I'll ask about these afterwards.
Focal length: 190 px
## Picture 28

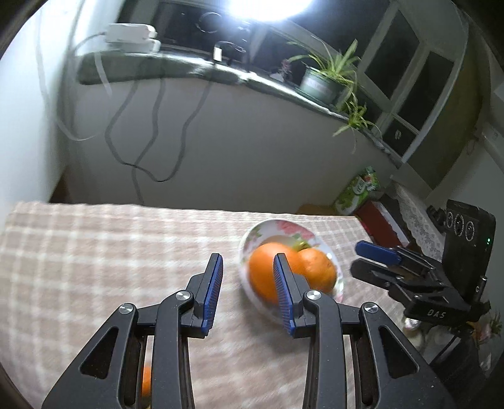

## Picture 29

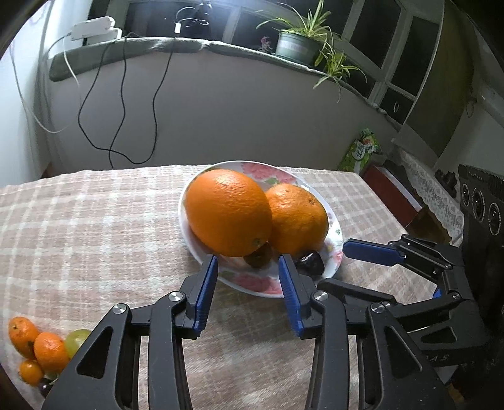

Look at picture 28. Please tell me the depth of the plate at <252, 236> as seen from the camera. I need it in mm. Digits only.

275

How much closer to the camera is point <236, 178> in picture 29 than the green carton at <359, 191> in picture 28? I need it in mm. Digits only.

713

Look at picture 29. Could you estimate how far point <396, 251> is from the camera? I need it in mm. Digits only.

130

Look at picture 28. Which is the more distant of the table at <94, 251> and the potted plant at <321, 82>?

potted plant

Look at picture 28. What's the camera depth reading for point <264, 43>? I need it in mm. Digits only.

874

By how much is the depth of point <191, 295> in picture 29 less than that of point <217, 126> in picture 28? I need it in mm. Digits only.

407

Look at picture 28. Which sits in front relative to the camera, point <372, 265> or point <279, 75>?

point <372, 265>

